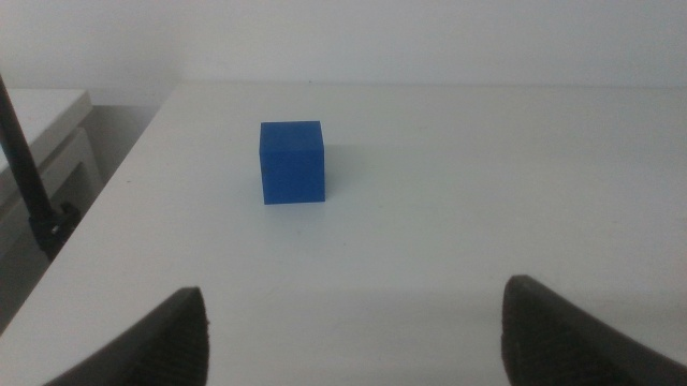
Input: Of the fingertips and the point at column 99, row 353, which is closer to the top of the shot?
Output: The fingertips
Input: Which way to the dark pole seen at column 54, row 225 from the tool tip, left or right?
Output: Left
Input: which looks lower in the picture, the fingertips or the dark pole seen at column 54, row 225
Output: The fingertips
